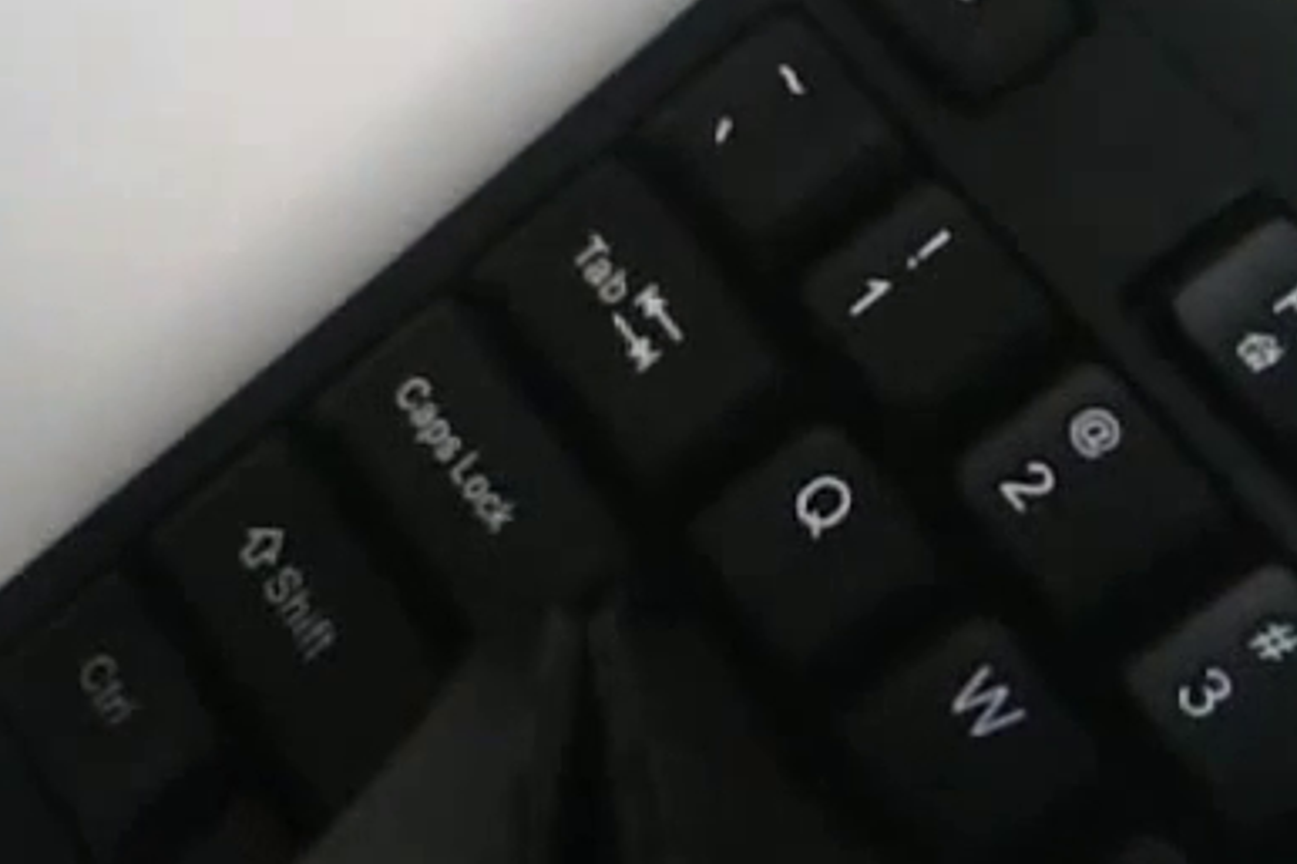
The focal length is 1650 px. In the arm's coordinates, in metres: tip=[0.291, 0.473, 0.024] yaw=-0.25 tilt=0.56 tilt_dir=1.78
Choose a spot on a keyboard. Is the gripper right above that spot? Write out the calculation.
Keyboard: at (1006, 321)
Spot straight below the gripper: (666, 764)
Error right in the picture ≈ 0.031 m
Error up in the picture ≈ 0.037 m
Picture right, in the arm's axes = (cos(yaw), sin(yaw)) = (cos(-0.25), sin(-0.25)) = (0.969, -0.247)
Picture up, in the arm's axes = (-sin(yaw), cos(yaw)) = (0.247, 0.969)
Move = error right * picture right + error up * picture up = 0.031 * (0.969, -0.247) + 0.037 * (0.247, 0.969) = (0.039, 0.028) m
New position = tip + move = (0.291, 0.473) + (0.039, 0.028) = (0.330, 0.501) m
Length of the move = sqrt(0.039^2 + 0.028^2) = 0.048 m
Lined up (within 0.02 m)? 0.048 >= 0.02, so no
